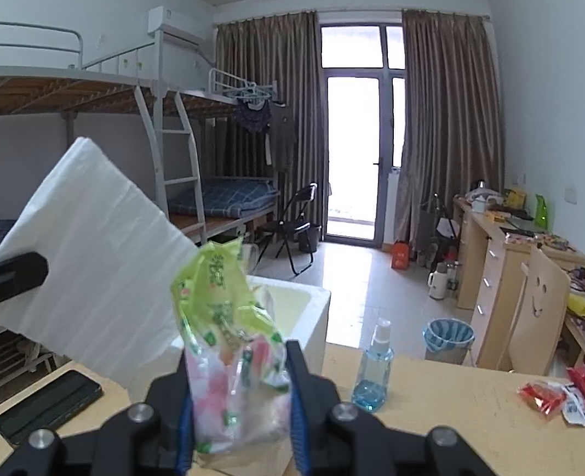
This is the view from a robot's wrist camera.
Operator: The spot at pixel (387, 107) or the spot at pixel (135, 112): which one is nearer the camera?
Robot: the spot at pixel (135, 112)
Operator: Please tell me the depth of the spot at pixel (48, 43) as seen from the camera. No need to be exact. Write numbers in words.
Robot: six feet
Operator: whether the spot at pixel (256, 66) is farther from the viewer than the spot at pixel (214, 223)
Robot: yes
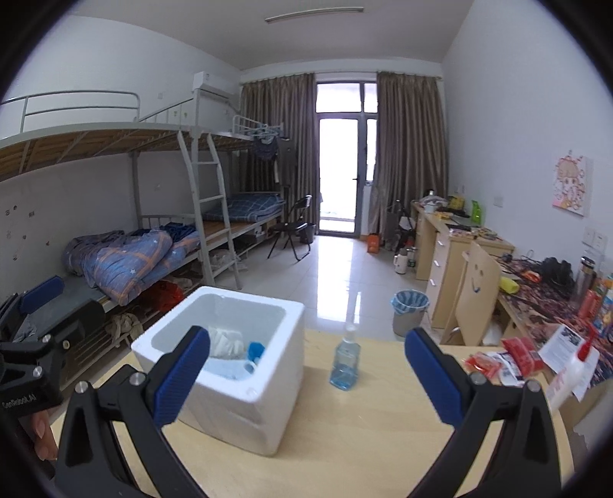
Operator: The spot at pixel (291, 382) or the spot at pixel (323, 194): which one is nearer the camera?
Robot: the spot at pixel (291, 382)
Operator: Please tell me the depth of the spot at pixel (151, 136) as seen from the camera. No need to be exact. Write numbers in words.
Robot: five feet
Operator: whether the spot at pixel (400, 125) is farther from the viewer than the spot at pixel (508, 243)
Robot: yes
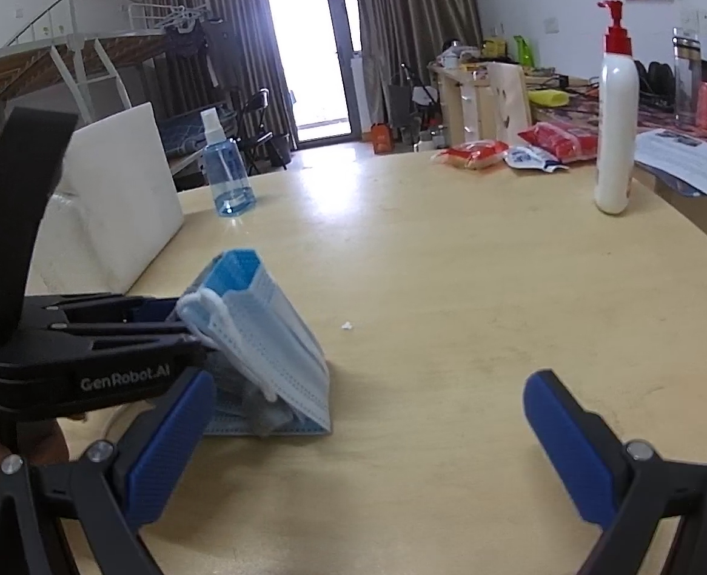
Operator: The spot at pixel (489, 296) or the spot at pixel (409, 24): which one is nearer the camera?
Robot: the spot at pixel (489, 296)
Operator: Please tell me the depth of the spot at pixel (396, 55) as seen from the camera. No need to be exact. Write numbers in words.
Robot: ten feet
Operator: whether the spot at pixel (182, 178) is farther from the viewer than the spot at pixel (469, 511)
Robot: yes
